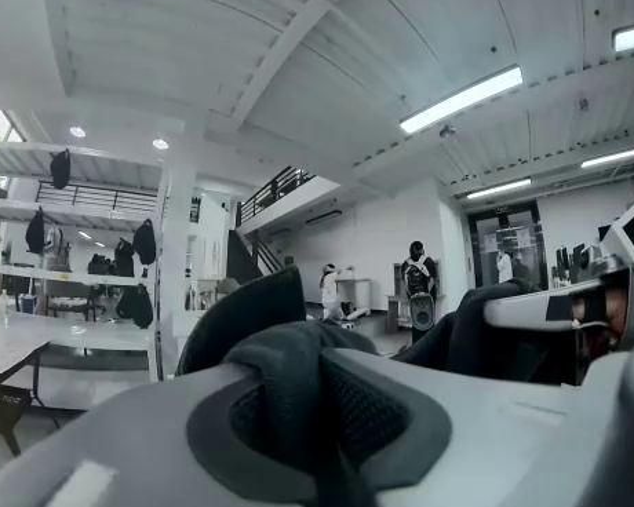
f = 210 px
How far does the point at 168,236 lie from the point of view of this shot? Reply in plain English.
1.57 m from the camera.
Please report the distance between the lens and the point at 148,324. Reply in plain English.
Approximately 1.05 m.
In this picture, how far from the camera is the point at 257,65? Reply in plain English.
I'd estimate 1.40 m.
I want to know how far the point at 314,183 is from the camera. Reply in plain English.
About 4.02 m from the camera.
3 m: is the point at 236,121 farther than that from the camera?
No
Given 7 m, is the point at 491,234 nearer the camera than that?
Yes
How far does the camera sit from the point at 207,172? Reply in plain English.
The camera is 6.63 m from the point at 207,172.
